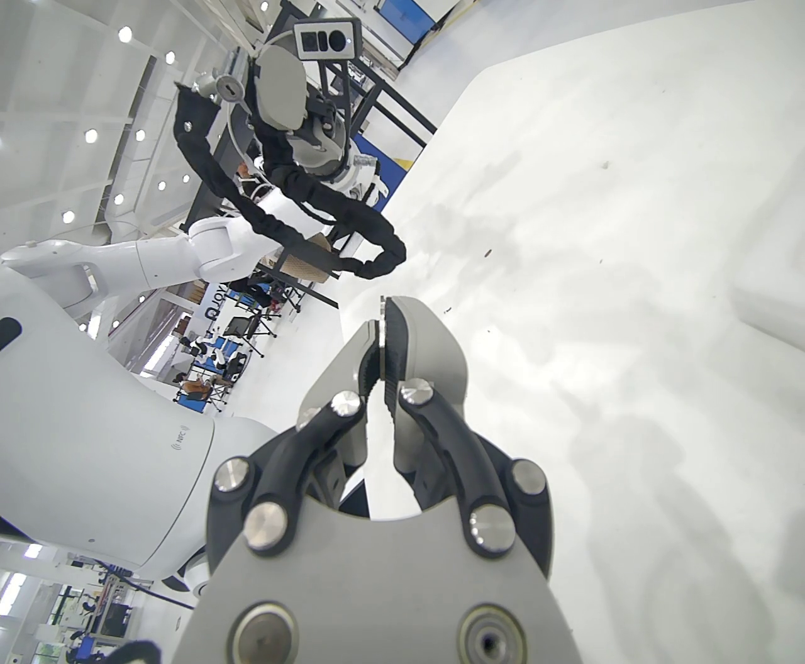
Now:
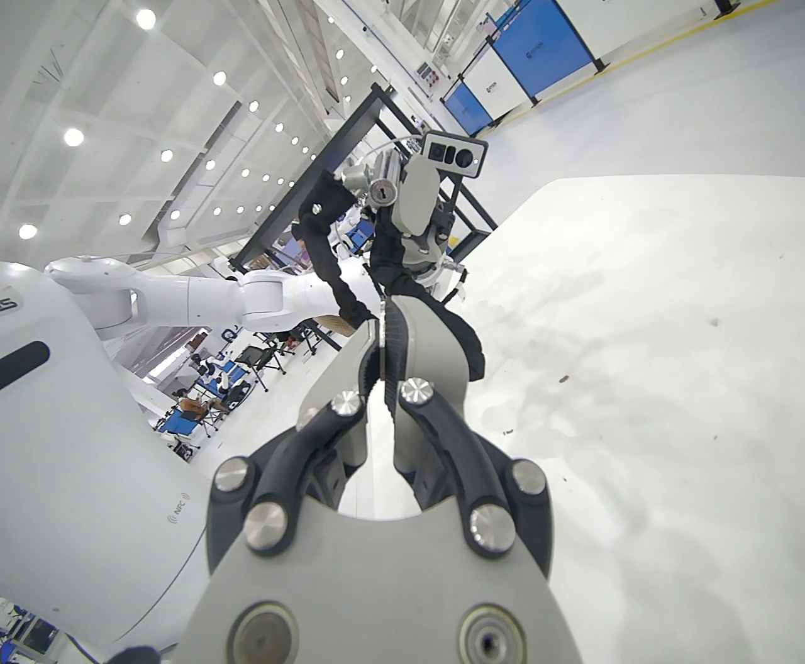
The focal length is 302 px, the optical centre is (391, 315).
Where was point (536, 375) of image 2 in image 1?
[467, 259]
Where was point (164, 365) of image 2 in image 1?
[157, 356]
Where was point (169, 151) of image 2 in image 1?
[92, 131]
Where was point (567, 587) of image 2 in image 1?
[494, 412]
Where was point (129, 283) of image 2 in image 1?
[79, 258]
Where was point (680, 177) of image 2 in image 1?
[587, 39]
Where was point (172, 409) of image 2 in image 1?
[177, 395]
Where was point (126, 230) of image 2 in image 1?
[72, 228]
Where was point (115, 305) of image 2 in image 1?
[73, 282]
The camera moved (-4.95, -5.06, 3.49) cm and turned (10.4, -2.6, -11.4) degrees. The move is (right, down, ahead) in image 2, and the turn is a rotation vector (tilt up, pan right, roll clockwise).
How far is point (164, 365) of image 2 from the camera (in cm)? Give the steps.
Match in image 1: (157, 356)
Lens distortion: small
Corrected for the turn = (157, 356) rotated by (-10.4, 2.6, 11.4) degrees = (163, 365)
Disparity in x = 163 - 164 = -1 px, too small to triangulate
Estimated depth ≈ 528.9 cm
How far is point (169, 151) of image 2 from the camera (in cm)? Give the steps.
Match in image 1: (92, 131)
Lens distortion: too large to triangulate
Estimated depth ≈ 431.0 cm
